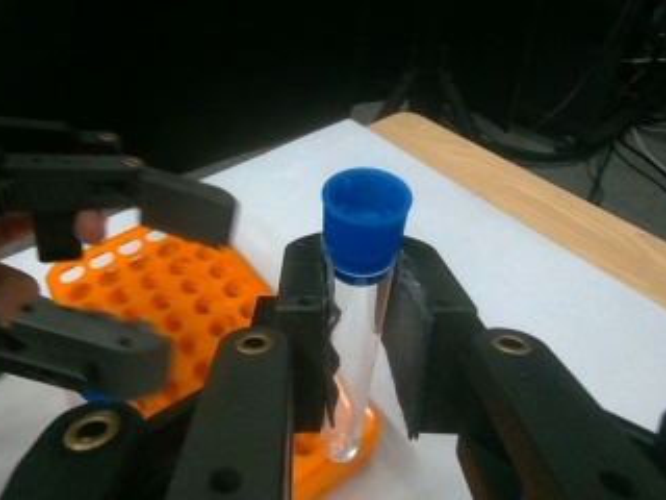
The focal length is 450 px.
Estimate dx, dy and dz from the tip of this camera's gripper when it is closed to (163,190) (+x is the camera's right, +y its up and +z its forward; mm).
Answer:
(-70, 30, 63)

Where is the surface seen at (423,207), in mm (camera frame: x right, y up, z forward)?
(86, 41, 437)

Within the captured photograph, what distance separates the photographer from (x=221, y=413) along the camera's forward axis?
0.184ft

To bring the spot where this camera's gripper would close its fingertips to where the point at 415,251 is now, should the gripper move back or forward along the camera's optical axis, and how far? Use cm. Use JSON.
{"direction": "back", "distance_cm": 2.1}

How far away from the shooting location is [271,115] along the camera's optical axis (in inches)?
49.97

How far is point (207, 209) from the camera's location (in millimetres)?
180

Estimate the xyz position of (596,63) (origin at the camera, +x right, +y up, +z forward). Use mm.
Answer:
(735, 522, 1293)

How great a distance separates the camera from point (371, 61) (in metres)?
1.444

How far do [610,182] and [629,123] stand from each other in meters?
0.279

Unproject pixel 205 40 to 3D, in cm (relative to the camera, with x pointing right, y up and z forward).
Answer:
(-30.0, 48.9, 103.9)

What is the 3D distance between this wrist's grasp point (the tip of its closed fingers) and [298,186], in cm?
36.7

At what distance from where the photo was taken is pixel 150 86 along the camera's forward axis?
100.3cm

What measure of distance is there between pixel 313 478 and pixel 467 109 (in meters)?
1.479

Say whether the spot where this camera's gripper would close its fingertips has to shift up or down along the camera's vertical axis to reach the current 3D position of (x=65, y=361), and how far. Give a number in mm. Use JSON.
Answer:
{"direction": "down", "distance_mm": 23}

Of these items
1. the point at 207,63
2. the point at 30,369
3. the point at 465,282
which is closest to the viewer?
the point at 30,369

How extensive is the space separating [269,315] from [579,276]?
348 millimetres

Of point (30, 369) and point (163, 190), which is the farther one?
point (163, 190)

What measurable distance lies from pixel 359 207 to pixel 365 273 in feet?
0.039

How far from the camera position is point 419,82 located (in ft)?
4.949

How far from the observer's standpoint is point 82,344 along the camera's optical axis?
114 millimetres

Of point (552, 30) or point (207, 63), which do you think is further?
point (552, 30)

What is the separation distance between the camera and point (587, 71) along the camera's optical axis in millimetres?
1314

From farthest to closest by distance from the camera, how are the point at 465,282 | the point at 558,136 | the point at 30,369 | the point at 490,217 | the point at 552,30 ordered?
the point at 558,136 > the point at 552,30 > the point at 490,217 > the point at 465,282 > the point at 30,369

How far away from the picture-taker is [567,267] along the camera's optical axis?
0.373 meters

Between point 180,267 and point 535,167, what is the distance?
58.77 inches

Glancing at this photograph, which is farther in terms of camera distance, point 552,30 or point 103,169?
point 552,30

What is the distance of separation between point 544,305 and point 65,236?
31.9 cm
